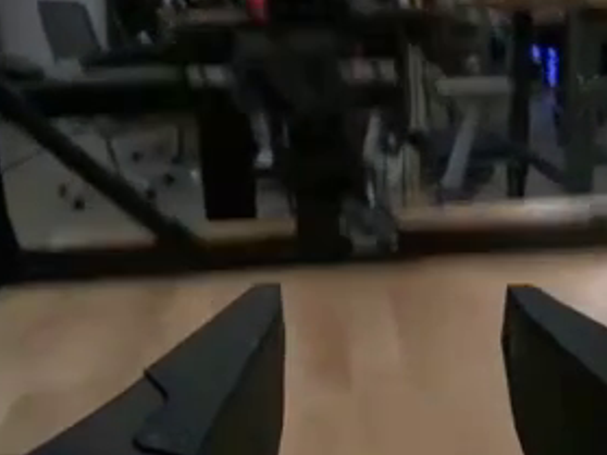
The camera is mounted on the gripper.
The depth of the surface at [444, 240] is seven hundred eighty-six millimetres.
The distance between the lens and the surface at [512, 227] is seven hundred eighty-eight millimetres.
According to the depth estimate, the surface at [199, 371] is seventy-seven millimetres from the camera.
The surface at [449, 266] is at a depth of seven hundred twenty-six millimetres.
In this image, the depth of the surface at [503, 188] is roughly two thousand four hundred thirteen millimetres.
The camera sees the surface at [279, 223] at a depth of eight hundred forty-three millimetres.
